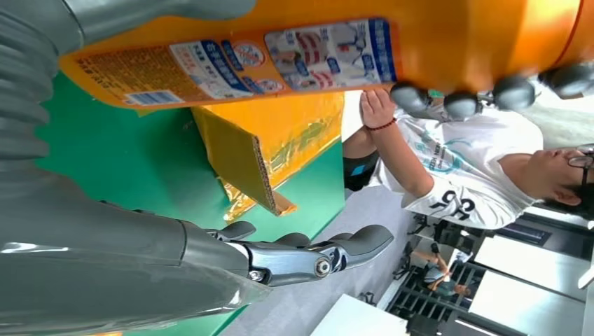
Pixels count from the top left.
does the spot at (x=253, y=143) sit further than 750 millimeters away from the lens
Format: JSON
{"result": false}
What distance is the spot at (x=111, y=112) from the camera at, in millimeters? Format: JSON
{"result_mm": 341}
